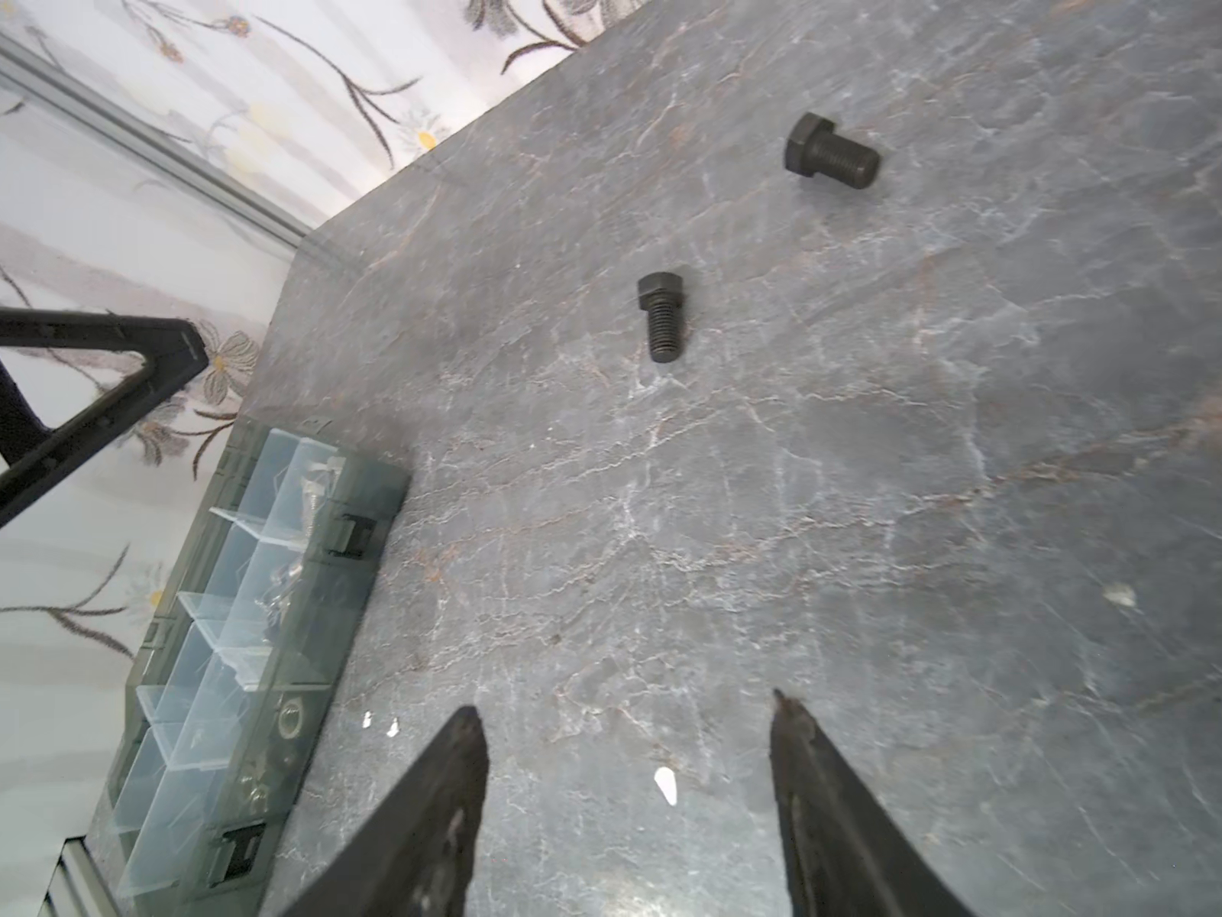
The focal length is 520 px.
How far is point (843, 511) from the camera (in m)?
0.20
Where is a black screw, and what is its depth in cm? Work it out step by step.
Location: (816, 150)
Edge pixels: (788, 137), (878, 167)
Apparent span = √((878 − 788)² + (167 − 137)²) = 95 px
Physical span ≈ 4.2 cm
Distance from the camera = focal length × physical span ÷ apparent span = 520 × 4.2 ÷ 95 = 23.0 cm
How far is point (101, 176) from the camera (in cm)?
61.4
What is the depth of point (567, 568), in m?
0.27
